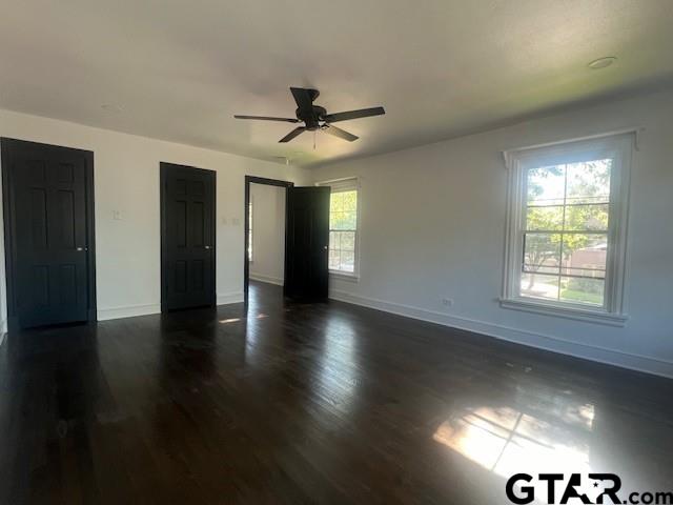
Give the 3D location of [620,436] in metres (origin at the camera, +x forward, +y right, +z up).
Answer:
(2.15, 1.81, -1.17)

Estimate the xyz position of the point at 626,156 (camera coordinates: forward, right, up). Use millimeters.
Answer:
(3268, 2792, 927)

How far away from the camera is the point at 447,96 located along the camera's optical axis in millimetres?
3217

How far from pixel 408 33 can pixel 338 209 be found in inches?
170

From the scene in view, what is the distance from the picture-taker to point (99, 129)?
4453mm

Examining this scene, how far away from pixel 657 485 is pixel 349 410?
168 cm

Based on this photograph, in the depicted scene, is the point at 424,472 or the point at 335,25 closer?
the point at 424,472

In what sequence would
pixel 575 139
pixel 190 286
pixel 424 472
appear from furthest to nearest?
pixel 190 286, pixel 575 139, pixel 424 472

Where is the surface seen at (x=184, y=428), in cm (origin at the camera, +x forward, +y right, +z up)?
(213, -95, -111)

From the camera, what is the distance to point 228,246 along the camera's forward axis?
230 inches

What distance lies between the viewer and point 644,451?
200 centimetres

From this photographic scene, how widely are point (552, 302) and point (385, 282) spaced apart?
240 centimetres

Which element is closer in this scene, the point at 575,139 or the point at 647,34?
the point at 647,34

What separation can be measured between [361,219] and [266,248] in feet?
10.9

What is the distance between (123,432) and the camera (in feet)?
6.76

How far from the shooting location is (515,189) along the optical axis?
405 centimetres

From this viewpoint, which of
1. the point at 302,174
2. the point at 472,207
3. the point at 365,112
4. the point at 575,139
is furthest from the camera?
the point at 302,174

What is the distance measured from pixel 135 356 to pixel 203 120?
2701 mm

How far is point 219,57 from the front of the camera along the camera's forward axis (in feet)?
8.42

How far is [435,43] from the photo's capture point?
2.35 metres

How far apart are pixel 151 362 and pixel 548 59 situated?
13.8 feet

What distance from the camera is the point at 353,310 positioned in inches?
218

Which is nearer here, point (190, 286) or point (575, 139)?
point (575, 139)
